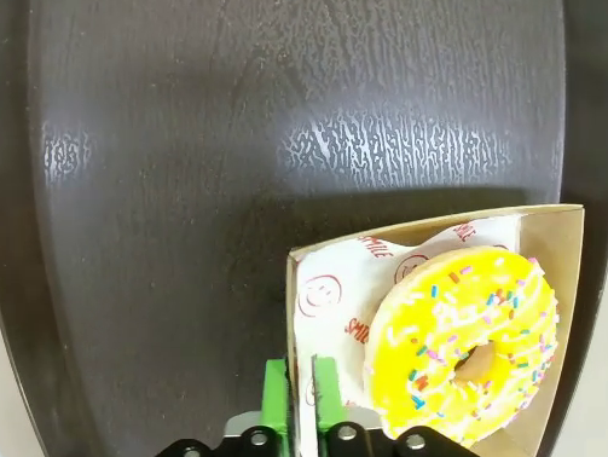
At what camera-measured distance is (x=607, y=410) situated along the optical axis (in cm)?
23.1

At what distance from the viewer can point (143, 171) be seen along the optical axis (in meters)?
0.18

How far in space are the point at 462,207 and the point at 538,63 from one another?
0.08 meters

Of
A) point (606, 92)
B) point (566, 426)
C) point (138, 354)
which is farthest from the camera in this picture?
point (566, 426)

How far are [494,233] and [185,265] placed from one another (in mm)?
138

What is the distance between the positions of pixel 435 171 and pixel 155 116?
0.398ft

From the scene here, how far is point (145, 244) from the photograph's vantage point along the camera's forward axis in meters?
0.19

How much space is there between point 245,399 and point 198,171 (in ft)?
0.38

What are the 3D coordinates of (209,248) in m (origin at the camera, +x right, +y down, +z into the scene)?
(-0.041, 0.009, 0.188)

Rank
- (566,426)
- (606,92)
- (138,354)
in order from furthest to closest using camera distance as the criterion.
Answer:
(566,426), (138,354), (606,92)

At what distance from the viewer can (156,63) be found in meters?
0.17

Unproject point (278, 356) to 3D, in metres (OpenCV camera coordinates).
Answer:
(-0.012, 0.060, 0.202)

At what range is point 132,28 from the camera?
0.16m

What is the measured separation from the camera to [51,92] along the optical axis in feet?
0.55

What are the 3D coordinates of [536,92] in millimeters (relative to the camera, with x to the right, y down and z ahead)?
(107, -64, 176)

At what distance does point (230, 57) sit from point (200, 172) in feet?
0.16

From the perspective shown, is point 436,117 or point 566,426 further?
point 566,426

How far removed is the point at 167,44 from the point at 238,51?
3.0cm

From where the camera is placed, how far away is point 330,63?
17.1cm

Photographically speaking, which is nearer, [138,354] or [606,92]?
[606,92]

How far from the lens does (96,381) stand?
0.669ft

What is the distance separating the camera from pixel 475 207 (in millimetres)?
188

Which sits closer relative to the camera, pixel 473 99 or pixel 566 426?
pixel 473 99
